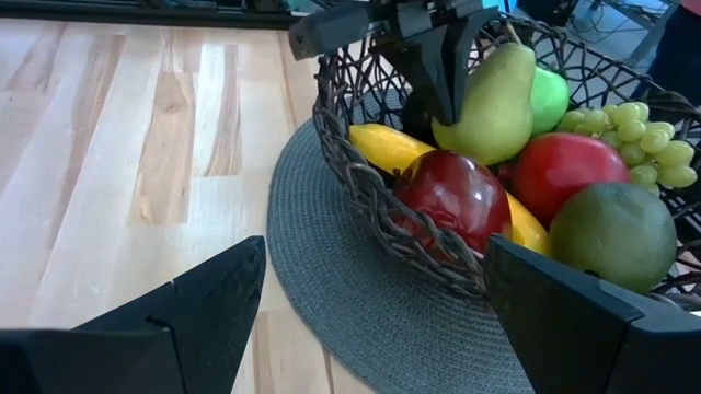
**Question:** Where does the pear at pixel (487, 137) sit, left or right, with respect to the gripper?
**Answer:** right

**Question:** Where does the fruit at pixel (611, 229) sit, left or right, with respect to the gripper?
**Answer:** right

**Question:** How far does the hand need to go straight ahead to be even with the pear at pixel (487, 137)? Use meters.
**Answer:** ~0.163 meters

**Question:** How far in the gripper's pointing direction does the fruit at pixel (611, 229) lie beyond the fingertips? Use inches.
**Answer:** ~3.2 inches

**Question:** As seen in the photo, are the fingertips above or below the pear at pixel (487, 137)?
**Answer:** below

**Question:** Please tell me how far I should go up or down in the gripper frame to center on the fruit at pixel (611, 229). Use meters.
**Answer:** 0.030 meters down

